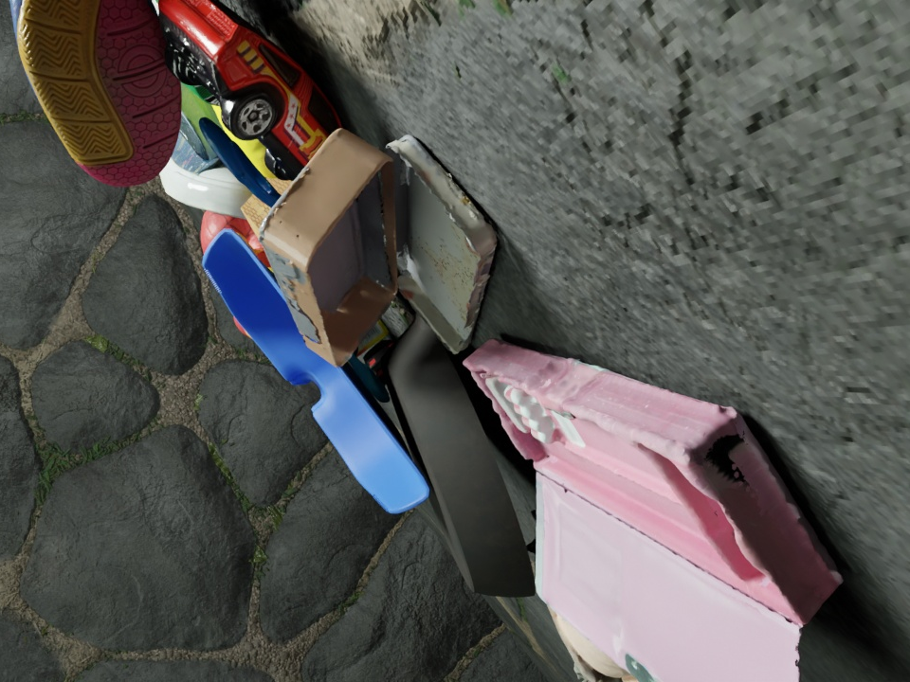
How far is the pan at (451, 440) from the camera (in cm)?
74.4
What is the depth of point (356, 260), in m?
0.463
